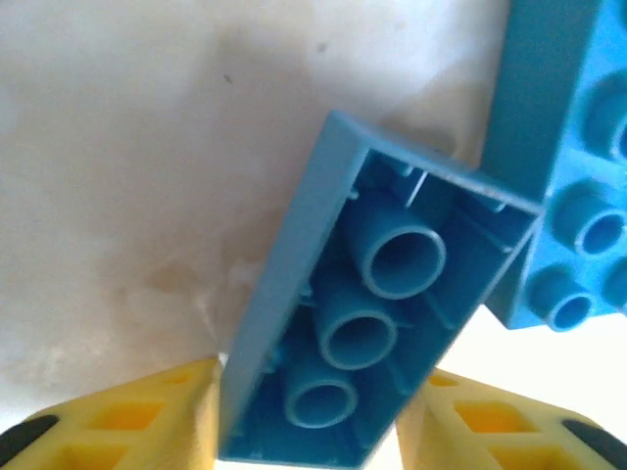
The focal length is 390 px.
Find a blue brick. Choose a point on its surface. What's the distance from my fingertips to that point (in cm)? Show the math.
Where the fingertips would meet: pixel (310, 378), depth: about 9.4 cm
Blue brick: pixel (345, 286), depth: about 6.8 cm
Ahead = object depth - fingertip depth = 6.8 - 9.4 = -2.6 cm
Right of the fingertips: about 0.6 cm
Down from the fingertips: about -2.6 cm
Distance = sqrt(ahead^2 + right^2 + down^2) = sqrt((-2.6)^2 + 0.6^2 + (-2.6)^2) = 3.7 cm
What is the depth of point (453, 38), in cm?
6.5
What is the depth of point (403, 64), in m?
0.07
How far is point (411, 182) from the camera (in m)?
0.06
